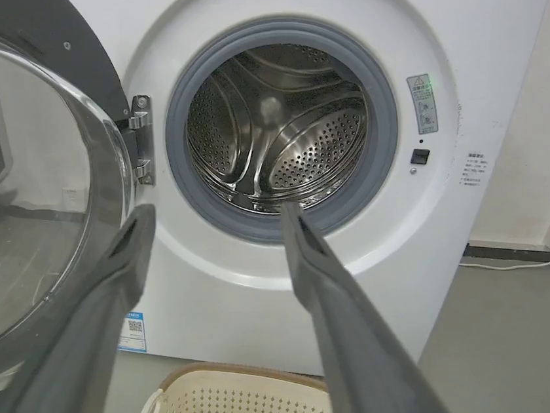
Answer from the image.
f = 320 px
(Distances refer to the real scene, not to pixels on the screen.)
dist the spot at 222,276 to the spot at 179,44 - 375 mm
estimated 3D distance, the spot at 141,384 to the spot at 128,393 - 28 mm
the spot at 464,156 depth from viewpoint - 469 mm
camera-to-spot at 488,361 distance - 787 mm
